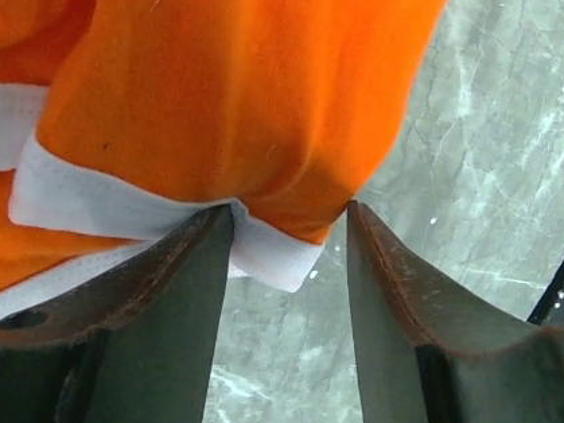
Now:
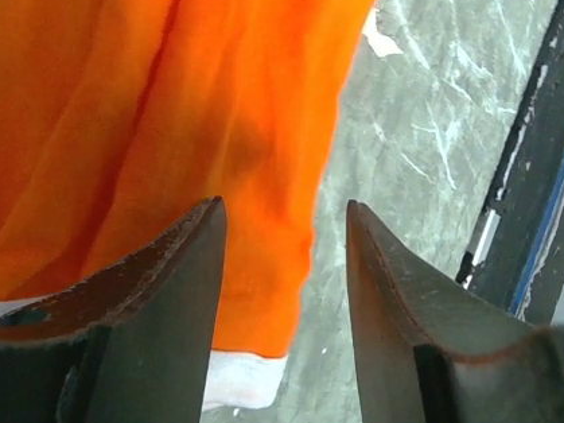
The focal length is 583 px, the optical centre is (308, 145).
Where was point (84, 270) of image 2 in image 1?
[61, 60]
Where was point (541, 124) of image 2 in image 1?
out of view
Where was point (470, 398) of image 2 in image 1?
on the gripper
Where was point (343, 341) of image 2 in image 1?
[461, 213]
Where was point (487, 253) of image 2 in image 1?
out of view
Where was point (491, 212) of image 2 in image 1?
out of view
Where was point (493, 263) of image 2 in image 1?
out of view
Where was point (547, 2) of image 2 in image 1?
out of view
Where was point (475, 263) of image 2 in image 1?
out of view
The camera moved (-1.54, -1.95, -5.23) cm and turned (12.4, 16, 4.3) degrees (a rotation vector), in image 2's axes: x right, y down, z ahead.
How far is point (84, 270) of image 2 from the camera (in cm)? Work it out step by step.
In image 1: (61, 60)
Lens distortion: small
With the camera's turn undone = (61, 60) rotated by (-12.4, -16, -4.3) degrees = (-164, 213)
Disparity in x = -164 - 84 = -248 px
Pixels from centre = -164 - 308 = -472 px
Depth = (focal length * move right - pixels from centre * move ahead) / disparity = (583 * (-1.54) - (-472) * (-5.23)) / (-248) = (-897.82 - 2468.56) / (-248) = -3366.38 / (-248) = 13.6 cm
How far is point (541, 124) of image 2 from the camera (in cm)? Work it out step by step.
In image 1: out of view, so can't triangulate
Estimated depth ~ 32.2 cm
